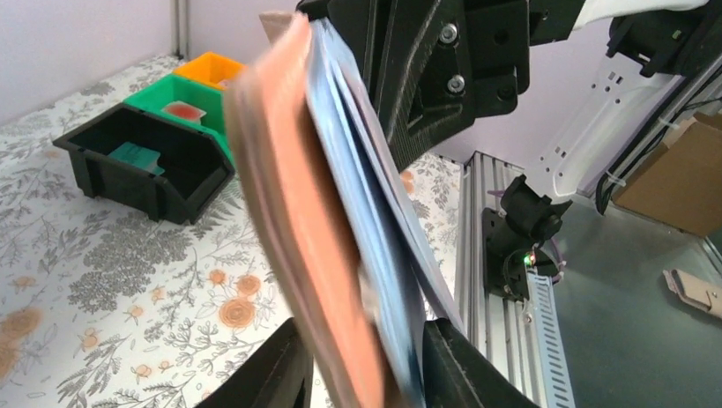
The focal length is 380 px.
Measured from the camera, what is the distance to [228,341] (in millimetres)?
416

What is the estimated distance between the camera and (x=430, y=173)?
0.77 metres

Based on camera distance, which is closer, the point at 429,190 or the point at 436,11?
the point at 436,11

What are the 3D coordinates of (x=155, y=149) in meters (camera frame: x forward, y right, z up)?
(0.567, -0.306, 0.082)

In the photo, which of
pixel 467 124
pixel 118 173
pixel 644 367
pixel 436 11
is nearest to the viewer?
pixel 436 11

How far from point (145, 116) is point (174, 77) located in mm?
127

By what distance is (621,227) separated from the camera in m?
0.82

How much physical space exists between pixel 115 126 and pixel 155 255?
0.21m

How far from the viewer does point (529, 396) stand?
1.519 ft

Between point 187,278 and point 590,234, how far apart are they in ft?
2.42

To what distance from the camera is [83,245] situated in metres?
0.45

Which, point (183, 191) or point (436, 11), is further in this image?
point (183, 191)

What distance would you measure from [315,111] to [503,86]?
126 mm

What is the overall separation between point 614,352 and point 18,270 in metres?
0.77

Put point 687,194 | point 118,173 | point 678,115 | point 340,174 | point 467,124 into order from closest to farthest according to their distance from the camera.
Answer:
point 340,174 → point 467,124 → point 118,173 → point 678,115 → point 687,194

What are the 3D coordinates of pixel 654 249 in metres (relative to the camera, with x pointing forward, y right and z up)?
(0.791, 0.617, -0.096)

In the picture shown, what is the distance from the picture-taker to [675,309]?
66.3 centimetres

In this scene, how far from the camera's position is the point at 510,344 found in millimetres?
516

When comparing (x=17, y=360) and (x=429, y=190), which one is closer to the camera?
(x=17, y=360)

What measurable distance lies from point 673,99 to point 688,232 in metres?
0.36

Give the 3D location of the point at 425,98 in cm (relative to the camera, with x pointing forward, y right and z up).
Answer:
(16.1, 2.7, 4.5)

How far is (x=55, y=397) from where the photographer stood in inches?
13.31

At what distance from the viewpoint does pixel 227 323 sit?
1.410 ft
